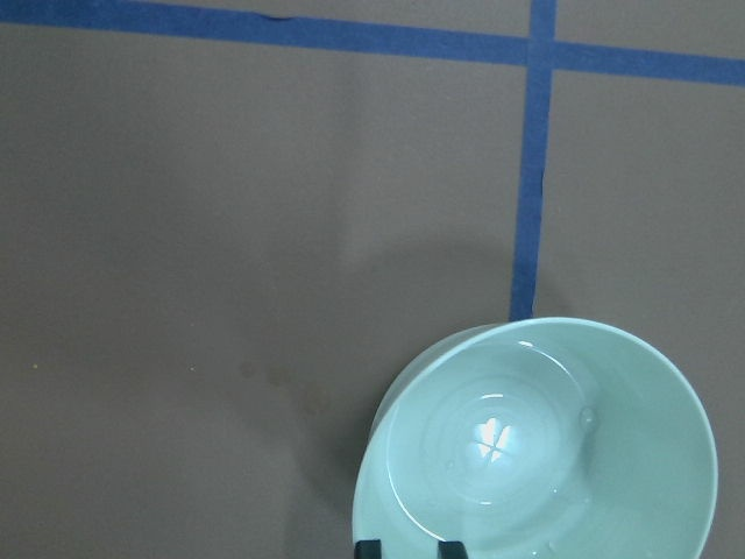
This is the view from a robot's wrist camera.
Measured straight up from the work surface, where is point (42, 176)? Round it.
It's 0 centimeters up.
